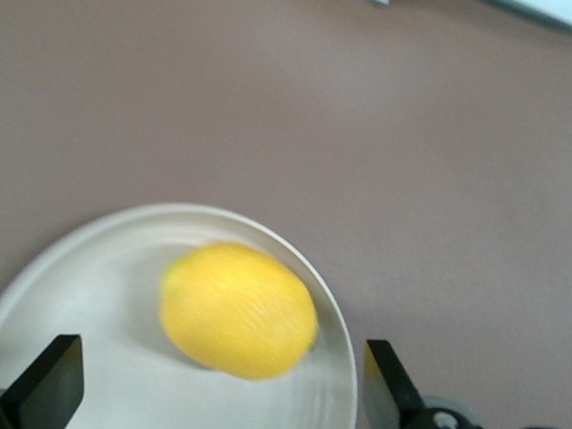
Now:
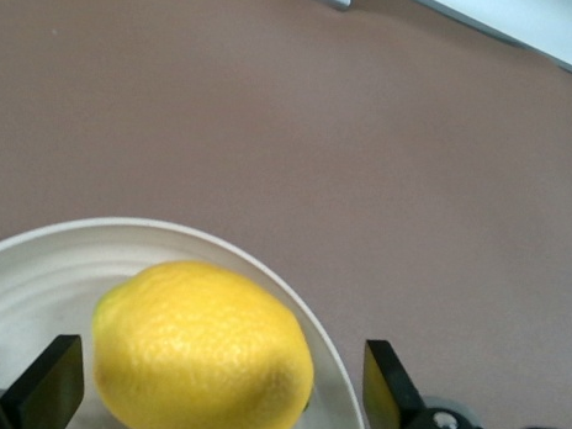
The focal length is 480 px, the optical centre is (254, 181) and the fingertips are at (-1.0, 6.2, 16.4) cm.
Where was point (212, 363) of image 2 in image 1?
[243, 320]
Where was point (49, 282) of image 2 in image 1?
[131, 249]
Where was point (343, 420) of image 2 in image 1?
[340, 359]
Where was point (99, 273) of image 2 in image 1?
[165, 241]
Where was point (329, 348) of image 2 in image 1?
[334, 308]
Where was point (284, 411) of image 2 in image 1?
[293, 354]
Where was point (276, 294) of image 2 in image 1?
[298, 264]
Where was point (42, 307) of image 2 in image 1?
[126, 266]
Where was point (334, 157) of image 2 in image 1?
[360, 146]
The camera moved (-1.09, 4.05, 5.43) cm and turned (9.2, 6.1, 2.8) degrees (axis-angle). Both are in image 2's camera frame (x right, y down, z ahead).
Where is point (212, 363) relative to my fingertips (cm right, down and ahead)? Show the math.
Match in image 1: (243, 320)
Lens distortion: small
With the camera's turn undone = (243, 320) rotated by (-9.2, -6.1, -2.8) degrees = (198, 412)
Shift in y = 412 - 363 = 49 px
Pixels from centre = 412 - 181 = 231 px
Depth = (focal length * move down - pixels from centre * move ahead) / shift = (480 * 4.05 - 231 * 5.43) / 49 = (1944 - 1254.33) / 49 = 689.67 / 49 = 14.1 cm
Right of the camera = (x - centre x) * depth / focal length = (212 - 254) * 14.1 / 480 = -1.2 cm
Down from the camera = (y - centre y) * depth / focal length = (363 - 181) * 14.1 / 480 = 5.3 cm
From the fingertips = (right, down, depth) - fingertips = (-1.2, 5.3, 14.1) - (-1.0, 6.2, 16.4) = (-0.2, -0.9, -2.3) cm
Between the fingers? maybe
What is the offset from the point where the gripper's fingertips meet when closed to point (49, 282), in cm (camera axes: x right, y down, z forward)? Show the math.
Match in image 1: (131, 249)
Lens distortion: small
With the camera's turn undone = (131, 249) rotated by (-9.2, -6.1, -2.8) degrees = (74, 342)
Shift in y = 342 - 282 = 60 px
Pixels from centre = 342 - 181 = 161 px
Depth = (focal length * move down - pixels from centre * move ahead) / shift = (480 * 4.05 - 161 * 5.43) / 60 = (1944 - 874.23) / 60 = 1069.77 / 60 = 17.8 cm
Right of the camera = (x - centre x) * depth / focal length = (49 - 254) * 17.8 / 480 = -7.6 cm
Down from the camera = (y - centre y) * depth / focal length = (282 - 181) * 17.8 / 480 = 3.7 cm
From the fingertips = (right, down, depth) - fingertips = (-7.6, 3.7, 17.8) - (-1.0, 6.2, 16.4) = (-6.6, -2.5, 1.4) cm
Between the fingers? no
